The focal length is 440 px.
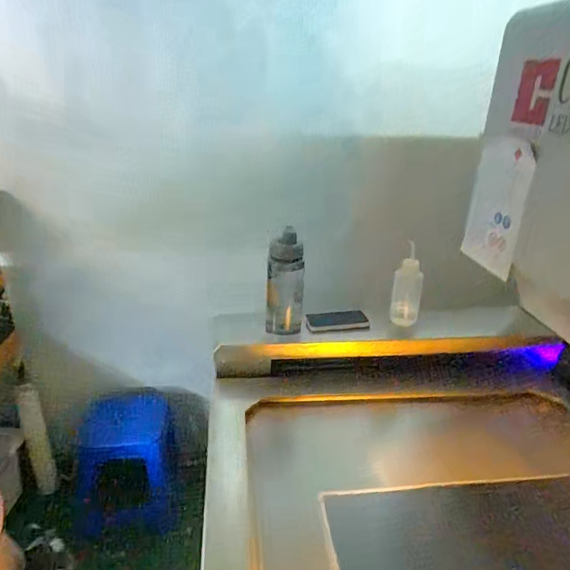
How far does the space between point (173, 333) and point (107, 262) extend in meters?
0.42

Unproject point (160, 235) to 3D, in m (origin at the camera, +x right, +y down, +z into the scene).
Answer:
(-0.448, -0.179, 1.599)

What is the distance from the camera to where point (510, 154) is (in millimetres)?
962

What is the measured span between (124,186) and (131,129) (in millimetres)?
273

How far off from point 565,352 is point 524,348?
0.299 feet

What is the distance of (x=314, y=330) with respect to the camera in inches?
43.03

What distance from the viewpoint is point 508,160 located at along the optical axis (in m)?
0.98

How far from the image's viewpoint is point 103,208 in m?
1.53

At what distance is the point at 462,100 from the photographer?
4.009ft

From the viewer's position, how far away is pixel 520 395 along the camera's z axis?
3.380 feet

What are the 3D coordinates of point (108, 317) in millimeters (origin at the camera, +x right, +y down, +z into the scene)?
(-742, 136, 1865)

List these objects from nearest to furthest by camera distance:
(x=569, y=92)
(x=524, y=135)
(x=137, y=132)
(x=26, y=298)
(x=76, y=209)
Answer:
(x=569, y=92) → (x=524, y=135) → (x=137, y=132) → (x=76, y=209) → (x=26, y=298)

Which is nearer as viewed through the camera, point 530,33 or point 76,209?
point 530,33

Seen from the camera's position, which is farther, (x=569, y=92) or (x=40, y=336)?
(x=40, y=336)

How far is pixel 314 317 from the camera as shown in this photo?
122.2 centimetres

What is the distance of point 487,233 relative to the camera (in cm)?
107.3

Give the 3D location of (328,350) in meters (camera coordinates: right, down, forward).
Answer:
(0.104, 0.158, 1.065)

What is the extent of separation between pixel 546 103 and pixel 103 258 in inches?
58.48

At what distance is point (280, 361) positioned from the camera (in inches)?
42.21

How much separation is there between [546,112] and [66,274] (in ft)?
5.37

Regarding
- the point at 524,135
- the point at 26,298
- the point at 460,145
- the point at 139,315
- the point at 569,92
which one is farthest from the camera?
the point at 139,315

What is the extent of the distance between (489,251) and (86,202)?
1.29 metres
